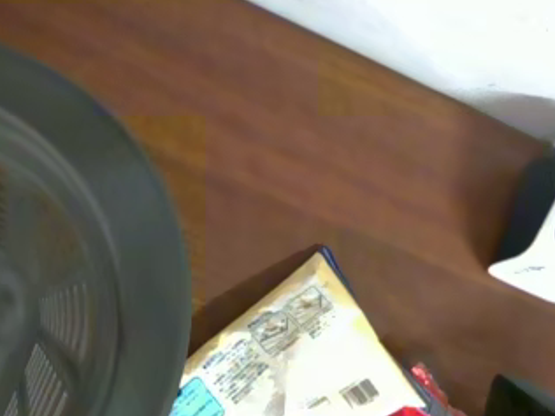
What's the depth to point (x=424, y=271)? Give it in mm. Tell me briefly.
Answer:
The camera is separated from point (x=424, y=271) by 501 millimetres.
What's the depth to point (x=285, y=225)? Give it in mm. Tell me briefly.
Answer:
The camera is separated from point (x=285, y=225) by 463 millimetres.
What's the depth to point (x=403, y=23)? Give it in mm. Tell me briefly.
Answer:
The camera is separated from point (x=403, y=23) by 464 millimetres.
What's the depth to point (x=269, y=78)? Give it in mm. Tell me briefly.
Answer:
The camera is separated from point (x=269, y=78) by 479 millimetres.
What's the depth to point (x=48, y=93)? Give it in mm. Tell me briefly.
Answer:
The camera is separated from point (x=48, y=93) by 142 millimetres.
